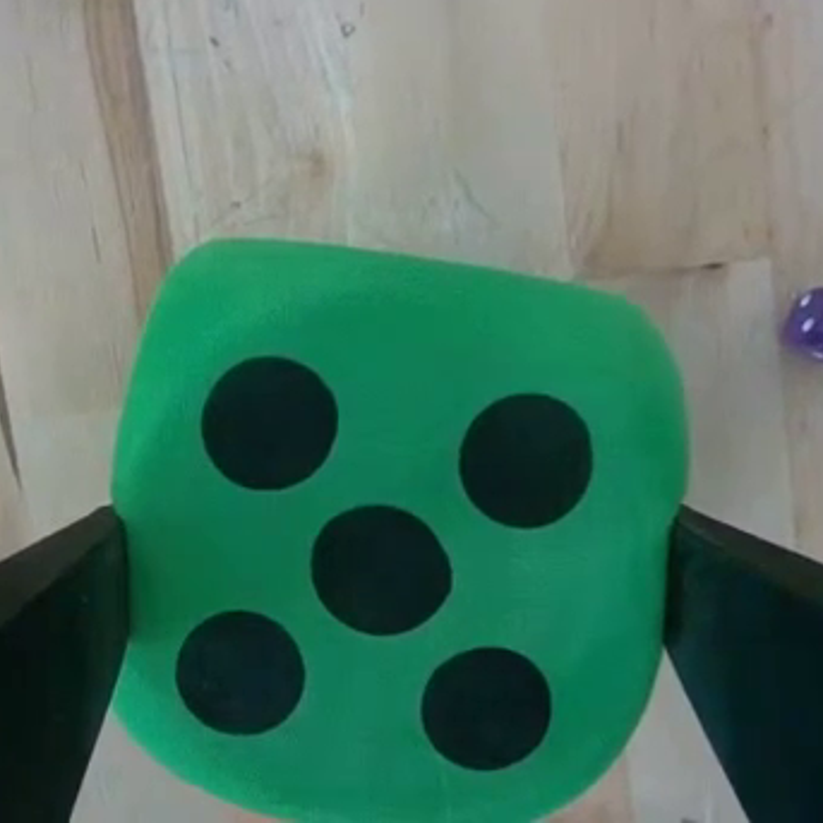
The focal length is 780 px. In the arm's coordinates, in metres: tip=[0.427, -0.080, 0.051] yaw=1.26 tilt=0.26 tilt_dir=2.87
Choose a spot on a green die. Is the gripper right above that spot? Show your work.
Green die: at (397, 524)
Going straight down, the gripper lands at: (397, 533)
Gap right in the image ~ -0.002 m
Gap up in the image ~ 0.005 m
Image right, in the arm's axes = (cos(yaw), sin(yaw)) = (cos(1.26), sin(1.26)) = (0.306, 0.952)
Image up, in the arm's axes = (-sin(yaw), cos(yaw)) = (-0.952, 0.306)
Move = gap right * image right + gap up * image up = -0.002 * (0.306, 0.952) + 0.005 * (-0.952, 0.306) = (-0.005, 0.000) m
New position = tip + move = (0.427, -0.080) + (-0.005, 0.000) = (0.422, -0.080) m
Distance to move = sqrt((-0.005)**2 + 0.000**2) = 0.005 m
Lined up (within 0.02 m)? 0.005 < 0.02, so yes
